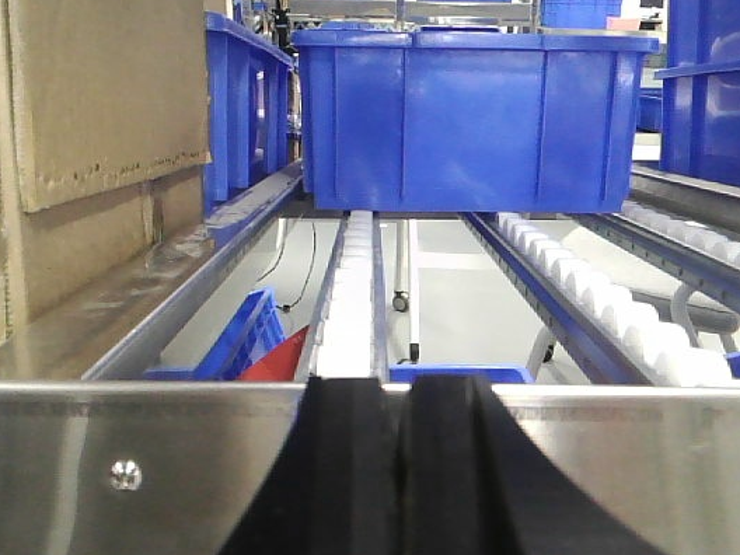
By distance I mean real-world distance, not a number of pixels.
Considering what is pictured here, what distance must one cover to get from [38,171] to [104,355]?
8.1 centimetres

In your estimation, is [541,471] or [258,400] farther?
[258,400]

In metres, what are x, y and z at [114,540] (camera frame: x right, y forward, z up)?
(-0.070, 0.199, -0.072)

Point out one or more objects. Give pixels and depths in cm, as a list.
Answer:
- shelf rail (110, 481): 20.1 cm
- carton (66, 103): 31.0 cm
- white roller tracks (579, 292): 42.3 cm

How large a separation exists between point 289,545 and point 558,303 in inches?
15.02

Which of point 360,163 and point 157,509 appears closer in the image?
point 157,509

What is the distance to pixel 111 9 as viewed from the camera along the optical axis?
1.170 ft

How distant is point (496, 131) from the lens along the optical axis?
2.262 ft

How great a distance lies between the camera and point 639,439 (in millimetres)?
202

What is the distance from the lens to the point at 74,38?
0.315 metres

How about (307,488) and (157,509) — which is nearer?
(307,488)

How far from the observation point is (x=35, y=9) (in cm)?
28.0

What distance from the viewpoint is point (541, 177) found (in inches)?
27.79

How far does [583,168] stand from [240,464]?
1.941 feet

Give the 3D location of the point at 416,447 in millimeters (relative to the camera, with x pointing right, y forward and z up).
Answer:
(6, 94, -23)

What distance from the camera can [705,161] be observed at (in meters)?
0.984

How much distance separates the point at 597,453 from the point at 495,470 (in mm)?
130

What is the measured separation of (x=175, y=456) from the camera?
201 mm
